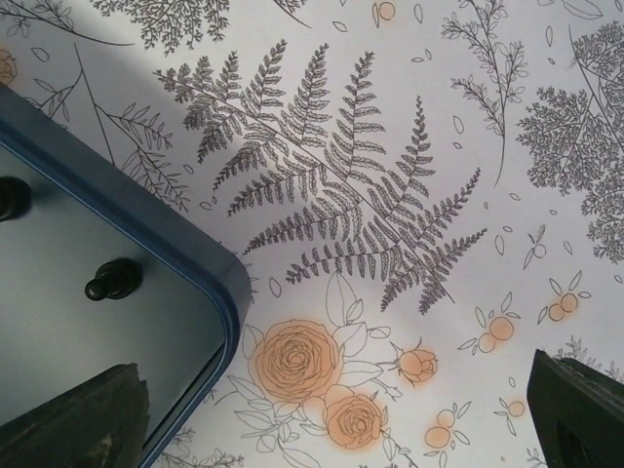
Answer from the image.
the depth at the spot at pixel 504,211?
The distance from the camera to the spot at pixel 504,211 is 191 mm.

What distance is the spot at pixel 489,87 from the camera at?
The photo places the spot at pixel 489,87 at a depth of 185 mm.

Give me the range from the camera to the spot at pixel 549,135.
Relative to the camera, the spot at pixel 549,135 sits at a depth of 189 mm.

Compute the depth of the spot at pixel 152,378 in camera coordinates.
The spot at pixel 152,378 has a depth from the camera of 185 mm.

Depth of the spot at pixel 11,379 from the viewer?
From where the picture was taken, the spot at pixel 11,379 is about 181 mm away.

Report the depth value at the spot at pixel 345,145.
The camera sees the spot at pixel 345,145 at a depth of 184 mm.

